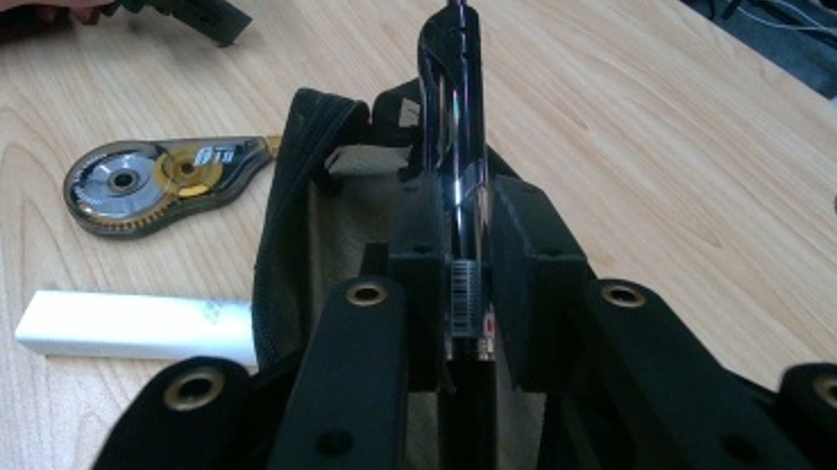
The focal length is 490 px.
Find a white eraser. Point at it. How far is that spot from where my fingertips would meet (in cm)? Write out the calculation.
Where the fingertips would meet: at (455, 225), depth ≈ 11.2 cm
White eraser: at (75, 323), depth ≈ 17.6 cm
Ahead = object depth - fingertip depth = 17.6 - 11.2 = 6.4 cm
Right of the fingertips ≈ -13.2 cm
Down from the fingertips ≈ 3.9 cm
Total distance = sqrt(ahead^2 + right^2 + down^2) = sqrt(6.4^2 + (-13.2)^2 + 3.9^2) = 15.2 cm
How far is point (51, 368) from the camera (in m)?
0.185
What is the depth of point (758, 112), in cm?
33.5
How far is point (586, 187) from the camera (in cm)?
27.3
